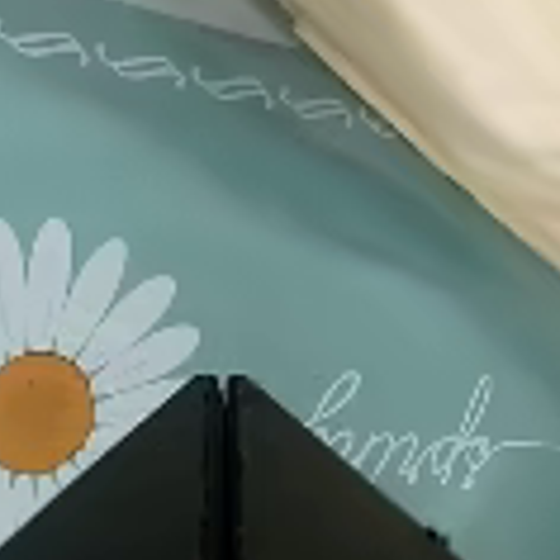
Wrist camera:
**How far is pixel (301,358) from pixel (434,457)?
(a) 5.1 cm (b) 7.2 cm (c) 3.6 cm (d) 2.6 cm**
b

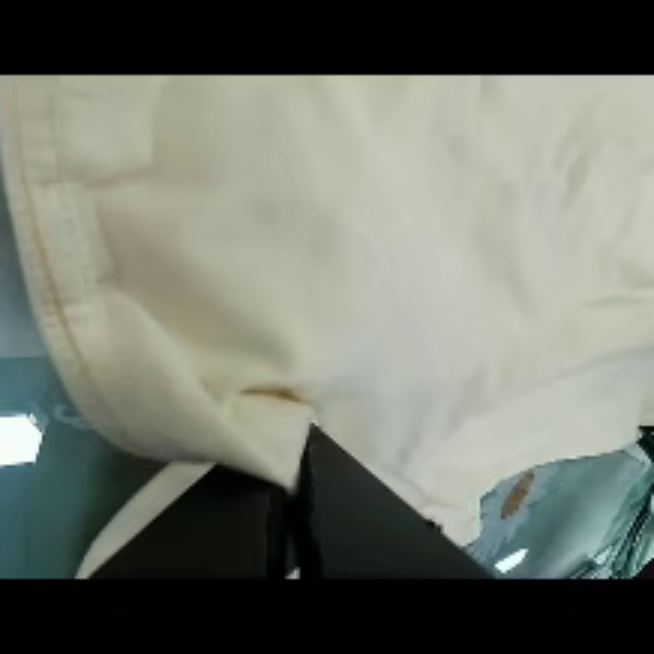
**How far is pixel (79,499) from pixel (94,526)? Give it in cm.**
1.3 cm

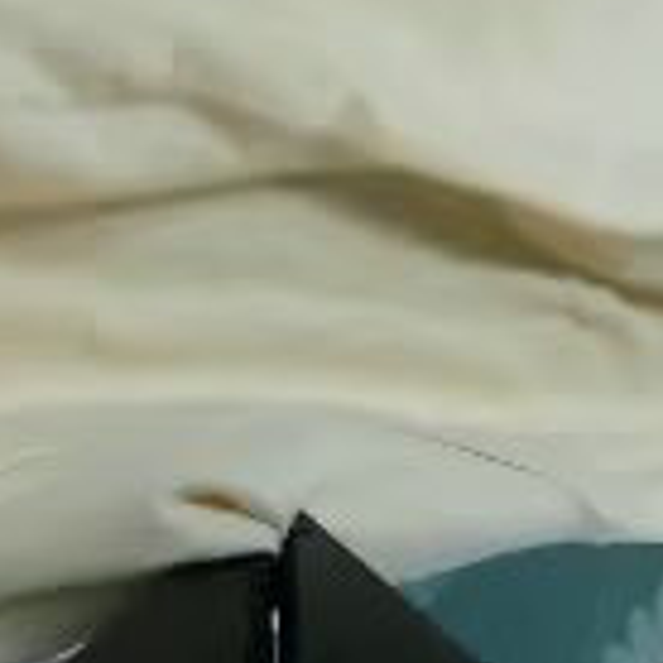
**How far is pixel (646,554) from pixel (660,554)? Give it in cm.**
1.1 cm

